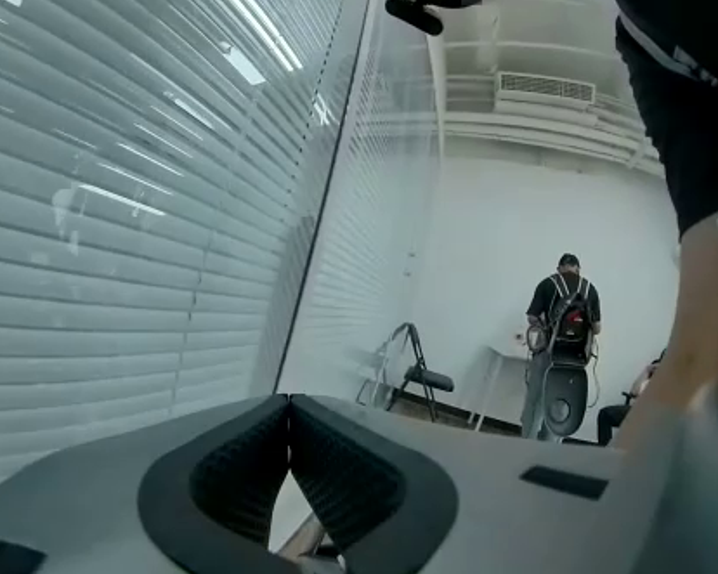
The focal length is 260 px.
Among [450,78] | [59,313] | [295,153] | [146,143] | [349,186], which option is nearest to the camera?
[59,313]

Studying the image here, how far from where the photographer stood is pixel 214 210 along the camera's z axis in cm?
21.8

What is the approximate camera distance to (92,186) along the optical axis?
109 millimetres

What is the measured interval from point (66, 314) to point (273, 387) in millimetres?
327

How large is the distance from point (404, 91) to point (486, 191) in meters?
1.985

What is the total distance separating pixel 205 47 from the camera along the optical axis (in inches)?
5.99

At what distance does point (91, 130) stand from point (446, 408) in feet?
9.115

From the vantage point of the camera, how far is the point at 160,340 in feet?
0.628

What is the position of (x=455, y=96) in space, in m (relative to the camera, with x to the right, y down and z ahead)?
(1.100, -1.922, 2.381)

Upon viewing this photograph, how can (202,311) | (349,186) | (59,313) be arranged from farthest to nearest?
(349,186)
(202,311)
(59,313)

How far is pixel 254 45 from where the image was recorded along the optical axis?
200mm

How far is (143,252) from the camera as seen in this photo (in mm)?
159

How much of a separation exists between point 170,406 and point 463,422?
2668 millimetres

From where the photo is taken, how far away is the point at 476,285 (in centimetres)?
243.3

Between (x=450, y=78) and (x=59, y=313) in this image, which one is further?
(x=450, y=78)

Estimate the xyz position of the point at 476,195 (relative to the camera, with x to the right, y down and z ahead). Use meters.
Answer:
(1.163, -0.863, 2.483)

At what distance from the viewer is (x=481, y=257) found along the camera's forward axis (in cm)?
244.2

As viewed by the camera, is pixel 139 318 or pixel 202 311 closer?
pixel 139 318

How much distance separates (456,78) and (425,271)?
1.987 meters

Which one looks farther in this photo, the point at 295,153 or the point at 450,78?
the point at 450,78

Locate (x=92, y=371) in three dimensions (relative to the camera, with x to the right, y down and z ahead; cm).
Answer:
(-20.0, 7.3, 13.2)

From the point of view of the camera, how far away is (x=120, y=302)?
14.8 centimetres

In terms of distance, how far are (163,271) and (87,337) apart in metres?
0.083
